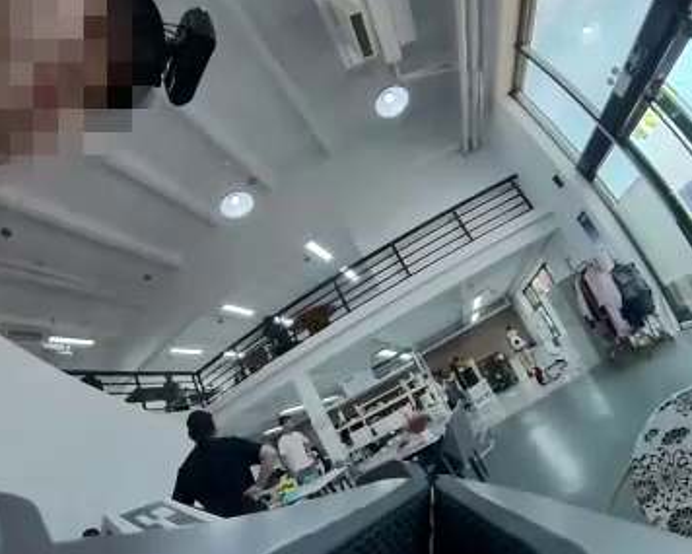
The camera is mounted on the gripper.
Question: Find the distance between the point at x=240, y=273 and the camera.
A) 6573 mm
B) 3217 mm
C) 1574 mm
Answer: A

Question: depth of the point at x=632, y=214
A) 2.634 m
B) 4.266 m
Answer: A

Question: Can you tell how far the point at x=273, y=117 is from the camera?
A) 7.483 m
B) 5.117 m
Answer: B

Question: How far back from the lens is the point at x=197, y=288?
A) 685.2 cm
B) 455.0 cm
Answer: A

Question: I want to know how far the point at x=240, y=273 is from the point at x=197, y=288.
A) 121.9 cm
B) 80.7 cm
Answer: A

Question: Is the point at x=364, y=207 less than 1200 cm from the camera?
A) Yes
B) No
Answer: A

